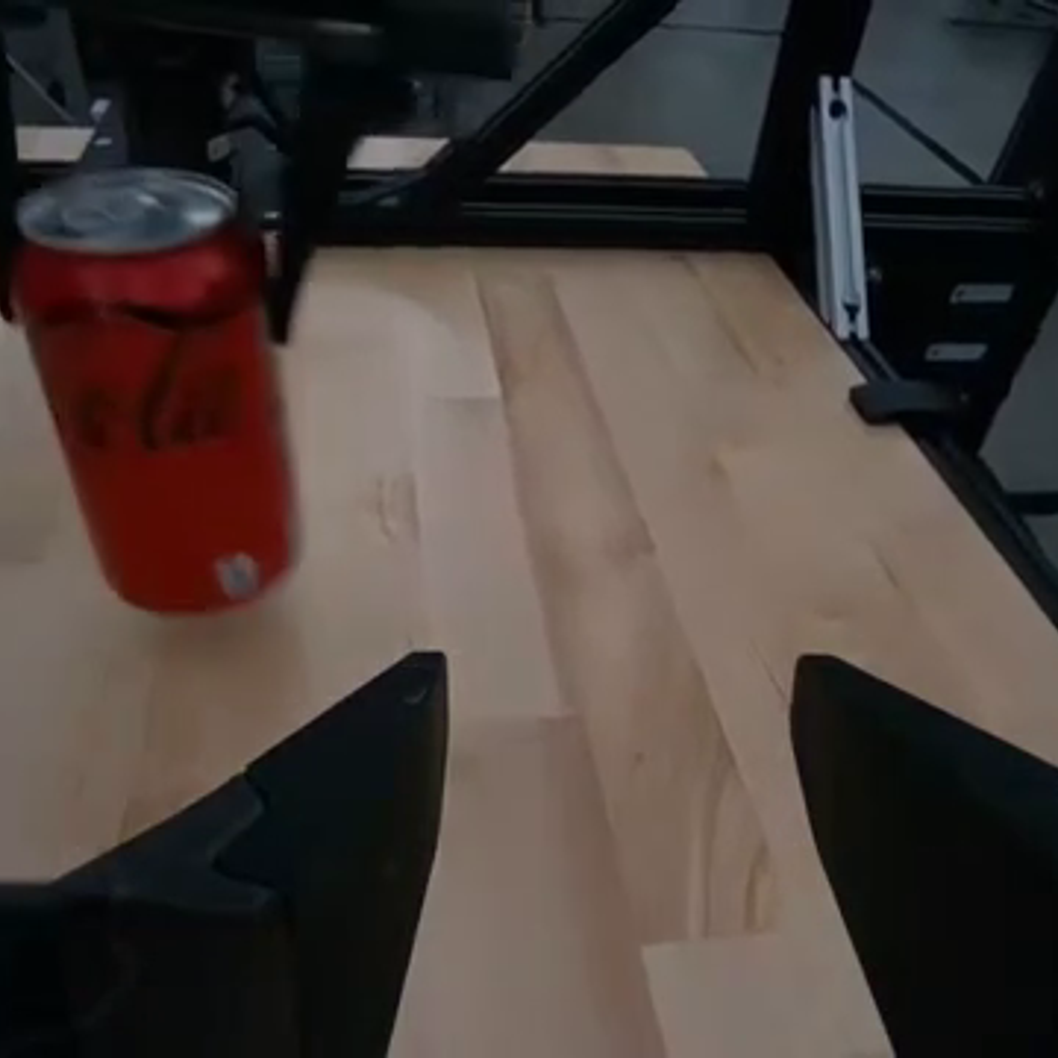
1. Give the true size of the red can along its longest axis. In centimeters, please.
12
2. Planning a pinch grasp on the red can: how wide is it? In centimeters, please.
6
